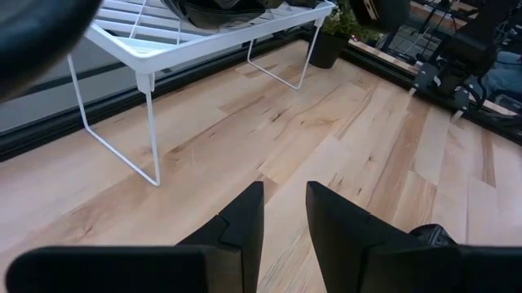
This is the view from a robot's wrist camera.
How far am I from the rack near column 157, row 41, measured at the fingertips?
~6.9 inches
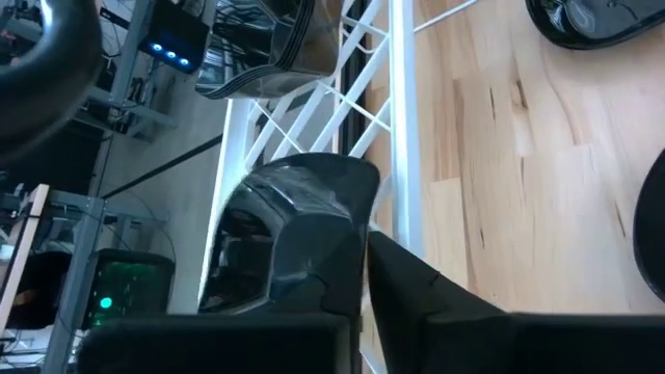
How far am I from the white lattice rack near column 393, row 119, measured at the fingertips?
~2.1 inches
